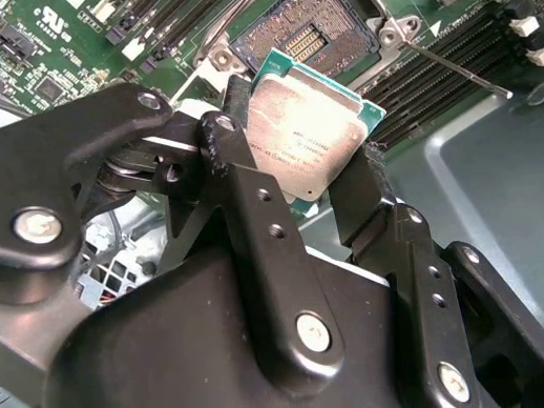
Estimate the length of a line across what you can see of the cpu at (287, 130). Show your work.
Real span: about 4.0 cm
Opposite edges: (247, 107), (346, 164)
Apparent span = sqrt((346 - 247)^2 + (164 - 107)^2) = 114 px
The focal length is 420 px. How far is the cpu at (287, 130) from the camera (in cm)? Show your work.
Depth = focal length * real span / apparent span = 420 * 4.0 / 114 = 14.7 cm
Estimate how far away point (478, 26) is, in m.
0.209
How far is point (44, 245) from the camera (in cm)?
6.1
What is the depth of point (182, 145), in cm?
11.1
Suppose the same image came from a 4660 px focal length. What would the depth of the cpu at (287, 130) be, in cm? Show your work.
Depth = focal length * real span / apparent span = 4660 * 4.0 / 114 = 163.5 cm
